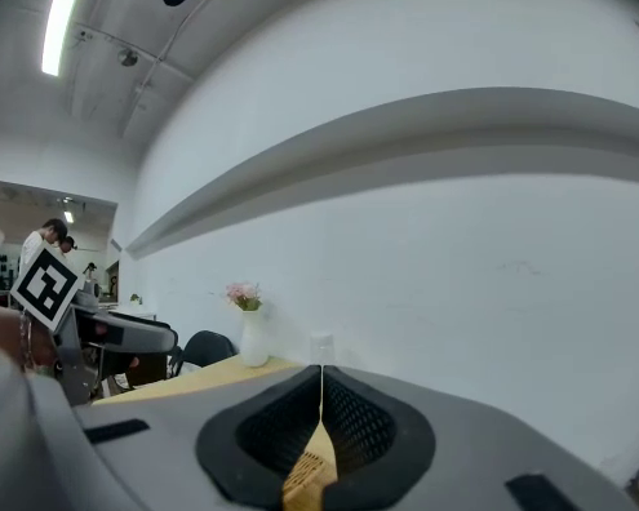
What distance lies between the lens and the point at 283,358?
26.41 inches

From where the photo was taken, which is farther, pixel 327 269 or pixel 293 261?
pixel 293 261

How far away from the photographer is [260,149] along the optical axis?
24.85 inches

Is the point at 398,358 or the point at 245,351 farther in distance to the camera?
the point at 245,351

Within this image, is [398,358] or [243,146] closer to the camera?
[398,358]

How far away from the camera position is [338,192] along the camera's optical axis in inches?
25.23

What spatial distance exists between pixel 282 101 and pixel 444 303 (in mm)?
854

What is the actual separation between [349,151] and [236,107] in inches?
25.22

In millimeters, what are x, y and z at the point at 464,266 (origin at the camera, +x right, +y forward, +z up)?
(370, 429, -22)

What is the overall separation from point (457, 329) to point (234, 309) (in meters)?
0.870

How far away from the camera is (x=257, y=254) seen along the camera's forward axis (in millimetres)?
801

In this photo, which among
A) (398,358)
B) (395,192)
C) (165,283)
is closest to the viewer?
(398,358)

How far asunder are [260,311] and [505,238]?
30.90 inches

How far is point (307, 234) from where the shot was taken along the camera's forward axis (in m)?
0.682

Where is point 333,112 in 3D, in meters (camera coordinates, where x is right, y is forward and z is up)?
(0.037, 0.491, 0.404)

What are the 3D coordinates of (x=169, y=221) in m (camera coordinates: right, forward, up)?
(-1.083, 1.224, 0.266)

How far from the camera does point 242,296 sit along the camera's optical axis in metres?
0.613

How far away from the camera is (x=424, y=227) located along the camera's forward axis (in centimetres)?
49.3

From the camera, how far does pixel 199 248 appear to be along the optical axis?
3.538 ft

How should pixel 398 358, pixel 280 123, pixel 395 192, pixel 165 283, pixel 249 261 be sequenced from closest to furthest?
pixel 398 358
pixel 395 192
pixel 280 123
pixel 249 261
pixel 165 283

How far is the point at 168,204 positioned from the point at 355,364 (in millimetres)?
1392

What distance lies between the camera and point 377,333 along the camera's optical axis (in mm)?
517

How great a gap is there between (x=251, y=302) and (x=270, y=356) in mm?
244
